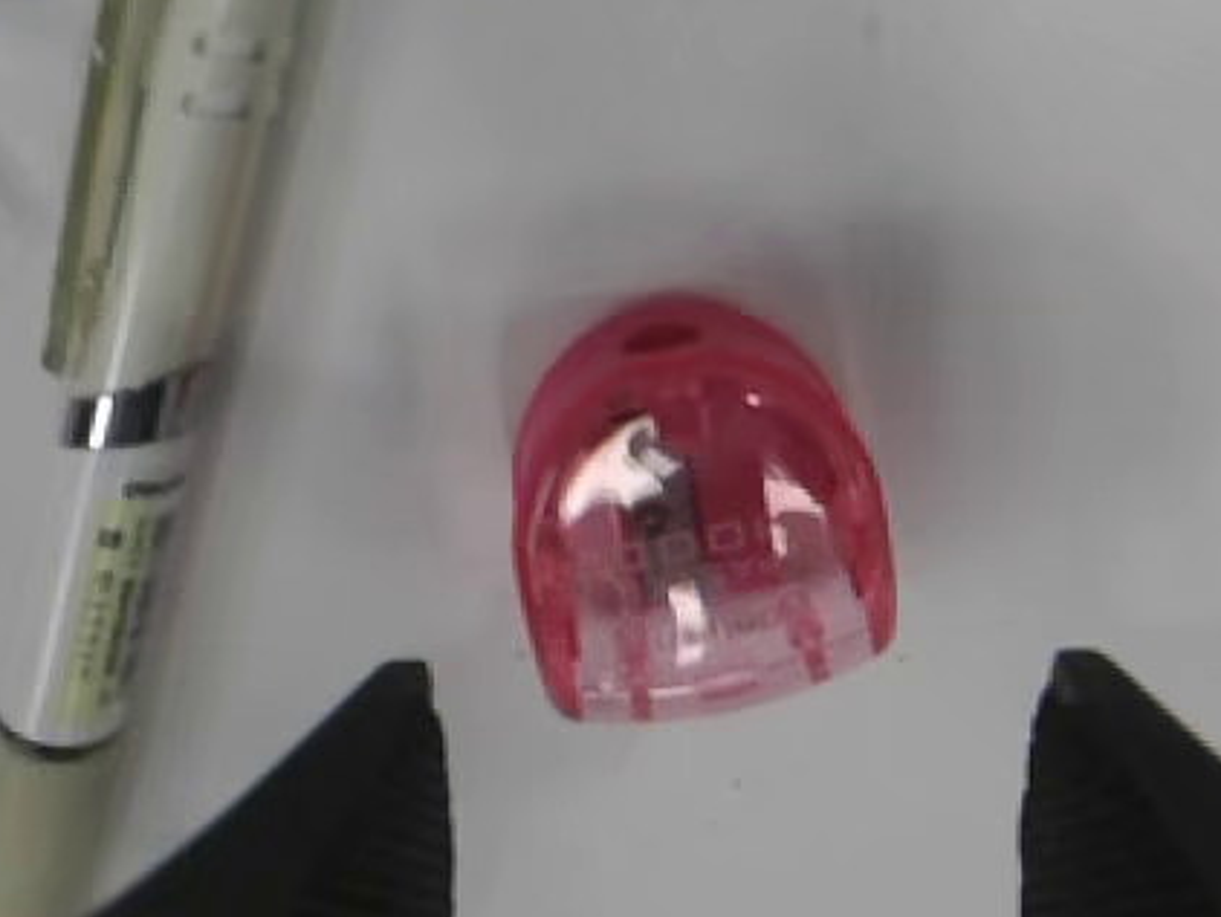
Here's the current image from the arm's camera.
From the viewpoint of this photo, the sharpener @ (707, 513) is 13.5 cm away.
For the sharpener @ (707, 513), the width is 3.5 cm.
